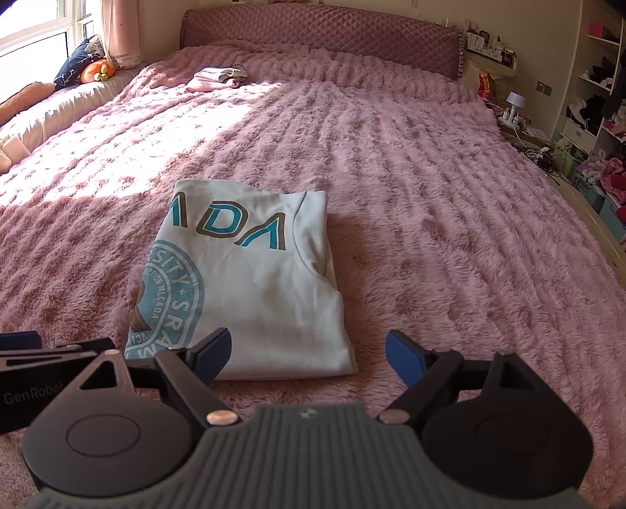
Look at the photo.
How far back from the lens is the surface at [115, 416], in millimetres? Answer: The depth is 48mm.
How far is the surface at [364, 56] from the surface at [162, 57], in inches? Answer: I'd say 53.4in.
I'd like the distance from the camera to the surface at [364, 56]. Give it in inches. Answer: Its depth is about 59.3in.
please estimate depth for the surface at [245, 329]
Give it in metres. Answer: It's 0.287m away.
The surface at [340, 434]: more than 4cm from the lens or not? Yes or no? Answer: yes
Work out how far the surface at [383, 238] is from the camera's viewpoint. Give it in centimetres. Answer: I'd estimate 44.1cm.
